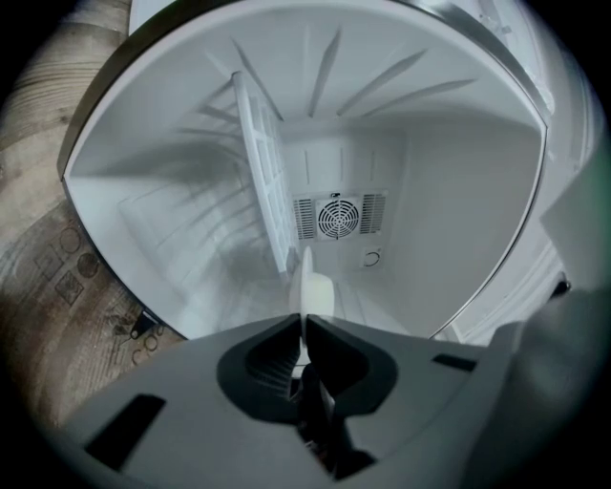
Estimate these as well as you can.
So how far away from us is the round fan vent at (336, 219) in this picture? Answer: around 26.3 cm
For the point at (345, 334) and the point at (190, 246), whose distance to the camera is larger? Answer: the point at (190, 246)
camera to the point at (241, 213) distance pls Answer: around 25.8 cm
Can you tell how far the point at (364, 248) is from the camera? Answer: around 32.0 cm
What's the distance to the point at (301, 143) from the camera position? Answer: around 19.9 cm
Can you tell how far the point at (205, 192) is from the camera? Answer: around 21.3 cm
